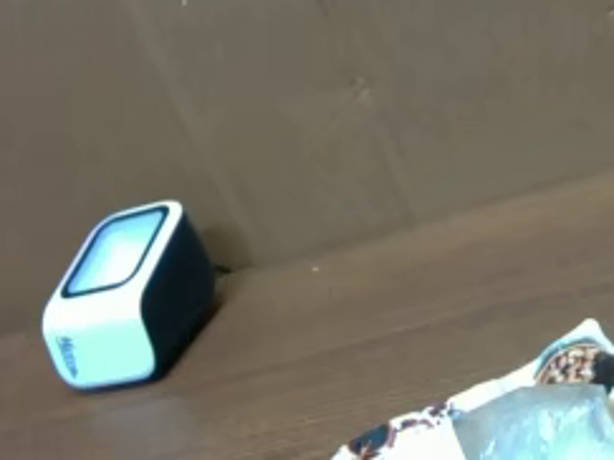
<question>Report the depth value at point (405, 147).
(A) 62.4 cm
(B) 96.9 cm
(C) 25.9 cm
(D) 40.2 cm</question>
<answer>A</answer>
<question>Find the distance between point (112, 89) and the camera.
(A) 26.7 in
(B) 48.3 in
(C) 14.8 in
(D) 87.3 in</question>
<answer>A</answer>
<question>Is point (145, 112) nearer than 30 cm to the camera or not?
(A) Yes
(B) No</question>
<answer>B</answer>
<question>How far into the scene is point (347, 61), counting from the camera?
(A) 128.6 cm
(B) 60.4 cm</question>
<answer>B</answer>
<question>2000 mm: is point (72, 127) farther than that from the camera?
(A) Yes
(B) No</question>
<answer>B</answer>
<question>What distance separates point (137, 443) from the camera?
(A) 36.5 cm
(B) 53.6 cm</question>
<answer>B</answer>
